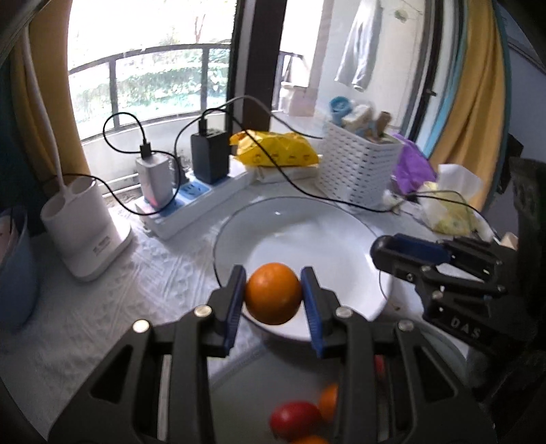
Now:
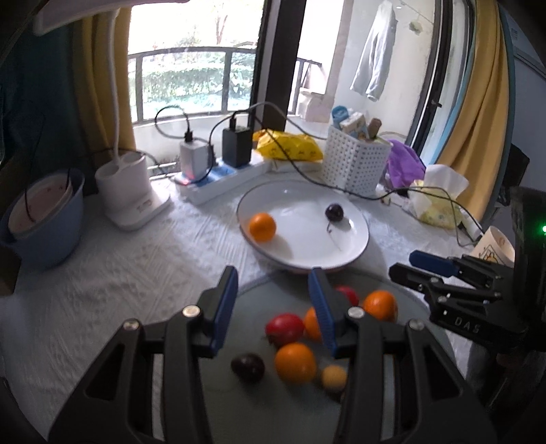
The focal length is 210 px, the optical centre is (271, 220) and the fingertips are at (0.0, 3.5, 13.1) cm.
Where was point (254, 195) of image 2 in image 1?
[238, 222]
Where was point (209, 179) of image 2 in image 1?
[177, 203]
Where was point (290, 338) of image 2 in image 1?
[302, 433]
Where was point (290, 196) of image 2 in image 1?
[283, 218]
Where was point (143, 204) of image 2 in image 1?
[100, 244]
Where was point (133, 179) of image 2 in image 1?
[85, 212]
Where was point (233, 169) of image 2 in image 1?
[207, 187]
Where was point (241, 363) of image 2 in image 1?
out of view
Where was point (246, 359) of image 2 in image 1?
out of view
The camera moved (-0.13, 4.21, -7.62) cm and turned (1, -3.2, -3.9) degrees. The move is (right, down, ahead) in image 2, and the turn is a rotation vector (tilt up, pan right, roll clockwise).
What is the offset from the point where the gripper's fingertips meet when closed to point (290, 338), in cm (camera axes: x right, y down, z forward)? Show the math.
Match in image 1: (302, 433)
Lens distortion: too large to triangulate
Depth by eye ≈ 15.3 cm
Right of the camera ≈ 1.6 cm
Down from the camera ≈ 9.7 cm
From the fingertips = (right, down, depth) - fingertips = (1.6, 9.7, 15.3) - (0.0, 3.5, 13.1) = (1.6, 6.2, 2.2) cm
Would closing now pinch that exact spot? no
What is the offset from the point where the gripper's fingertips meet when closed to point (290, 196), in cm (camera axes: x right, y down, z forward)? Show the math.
Match in image 1: (283, 218)
Lens distortion: small
Without the rotation = (283, 218) rotated by (-1, 3.2, 3.9) degrees = (295, 223)
Parallax in y = 223 - 196 = 27 px
Pixels from centre = 223 - 220 = 3 px
Depth = (focal length × move down - pixels from centre × move ahead) / parallax = (210 × 4.21 - 3 × (-7.62)) / 27 = (884.1 - (-22.86)) / 27 = 906.96 / 27 = 33.6 cm
Right of the camera = (x - centre x) × depth / focal length = (290 - 271) × 33.6 / 210 = 3.0 cm
Down from the camera = (y - centre y) × depth / focal length = (196 - 220) × 33.6 / 210 = -3.8 cm
From the fingertips = (right, down, depth) - fingertips = (3.0, -3.8, 33.6) - (0.0, 3.5, 13.1) = (3.0, -7.3, 20.5) cm
Would closing now pinch that exact spot? no
